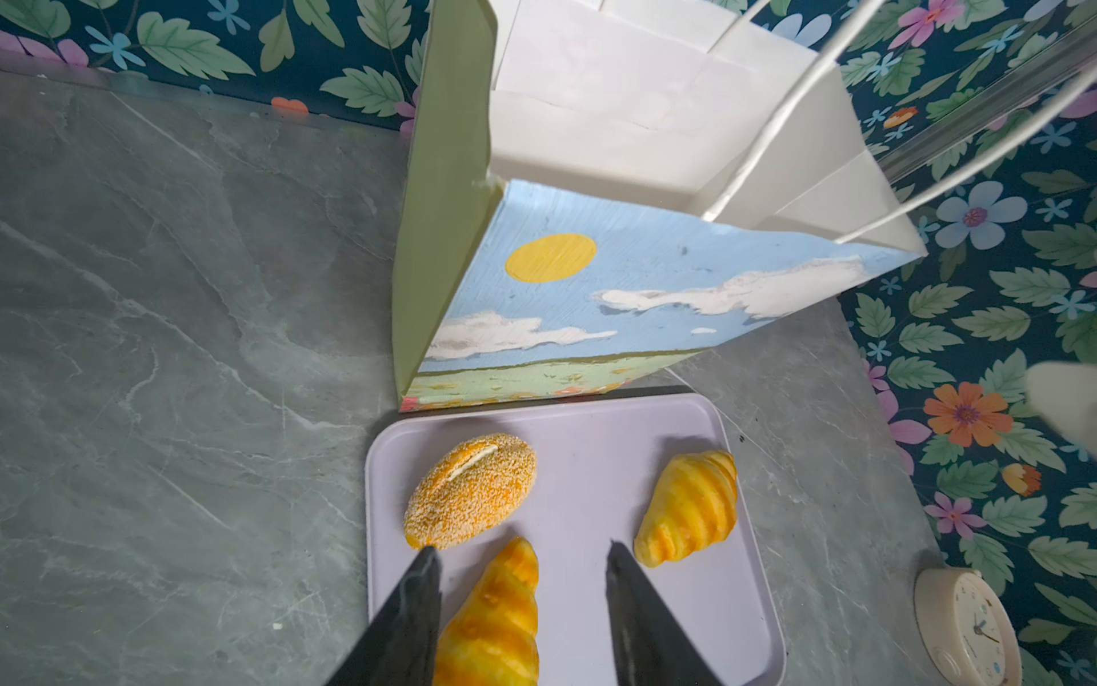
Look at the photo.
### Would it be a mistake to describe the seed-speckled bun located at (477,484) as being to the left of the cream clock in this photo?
no

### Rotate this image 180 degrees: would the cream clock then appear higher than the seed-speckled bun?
yes

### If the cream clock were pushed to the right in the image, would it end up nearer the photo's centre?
no

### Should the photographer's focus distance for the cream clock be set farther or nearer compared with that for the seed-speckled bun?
farther

